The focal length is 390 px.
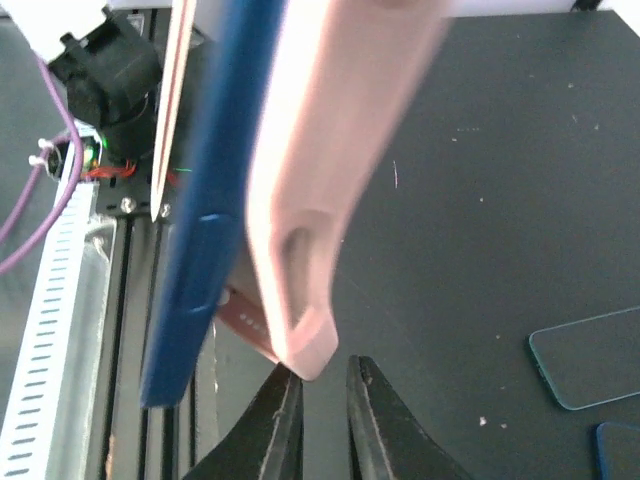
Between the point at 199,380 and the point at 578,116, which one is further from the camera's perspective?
the point at 578,116

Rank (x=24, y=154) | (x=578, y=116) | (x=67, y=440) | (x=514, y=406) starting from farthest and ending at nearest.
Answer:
1. (x=578, y=116)
2. (x=24, y=154)
3. (x=514, y=406)
4. (x=67, y=440)

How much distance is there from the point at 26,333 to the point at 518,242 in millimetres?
496

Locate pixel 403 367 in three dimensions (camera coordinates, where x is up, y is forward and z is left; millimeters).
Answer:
(-113, 351, -79)

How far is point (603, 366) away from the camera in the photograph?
0.35 m

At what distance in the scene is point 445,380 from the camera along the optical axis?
0.35m

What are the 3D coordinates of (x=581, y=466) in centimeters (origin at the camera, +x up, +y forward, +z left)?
(-18.3, 31.5, -21.6)

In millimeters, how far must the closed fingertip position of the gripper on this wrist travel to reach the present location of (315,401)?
260

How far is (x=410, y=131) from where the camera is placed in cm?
50.4

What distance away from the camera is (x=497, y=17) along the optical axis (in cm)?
64.6

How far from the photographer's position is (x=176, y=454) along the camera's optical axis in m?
0.31

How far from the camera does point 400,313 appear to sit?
1.238ft

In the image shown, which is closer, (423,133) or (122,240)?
(122,240)

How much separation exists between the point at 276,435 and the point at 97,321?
1.190ft

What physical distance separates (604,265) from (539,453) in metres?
0.21

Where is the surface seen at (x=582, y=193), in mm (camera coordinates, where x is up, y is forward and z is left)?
(57, 459, -316)

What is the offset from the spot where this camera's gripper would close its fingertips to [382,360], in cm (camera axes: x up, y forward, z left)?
(-7.5, 25.8, -5.7)

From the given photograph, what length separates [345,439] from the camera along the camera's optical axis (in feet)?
1.05

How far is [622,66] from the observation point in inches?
23.17

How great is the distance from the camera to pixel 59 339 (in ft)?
1.16

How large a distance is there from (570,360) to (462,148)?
268 mm

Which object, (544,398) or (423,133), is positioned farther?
(423,133)

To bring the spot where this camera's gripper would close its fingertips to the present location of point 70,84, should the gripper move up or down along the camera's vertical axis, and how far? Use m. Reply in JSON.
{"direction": "up", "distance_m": 0.173}

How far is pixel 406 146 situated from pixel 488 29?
31.2 centimetres

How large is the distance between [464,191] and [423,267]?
11.8 cm

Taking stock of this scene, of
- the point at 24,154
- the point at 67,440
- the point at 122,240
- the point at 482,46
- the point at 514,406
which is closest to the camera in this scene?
the point at 67,440

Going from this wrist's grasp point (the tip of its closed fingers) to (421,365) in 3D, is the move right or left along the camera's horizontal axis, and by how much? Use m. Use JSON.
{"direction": "right", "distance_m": 0.092}
